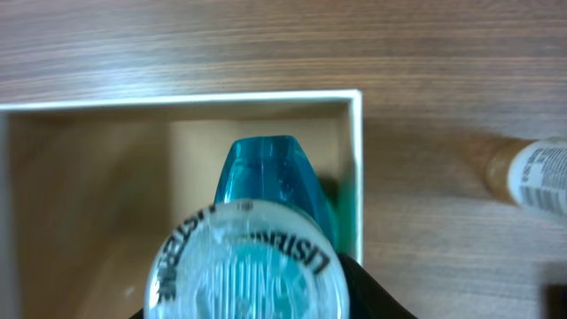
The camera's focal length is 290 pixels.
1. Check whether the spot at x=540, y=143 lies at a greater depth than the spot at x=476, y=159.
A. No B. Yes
A.
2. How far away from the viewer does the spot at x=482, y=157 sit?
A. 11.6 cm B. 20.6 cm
B.
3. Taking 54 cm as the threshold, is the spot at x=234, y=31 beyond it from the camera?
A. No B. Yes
A.
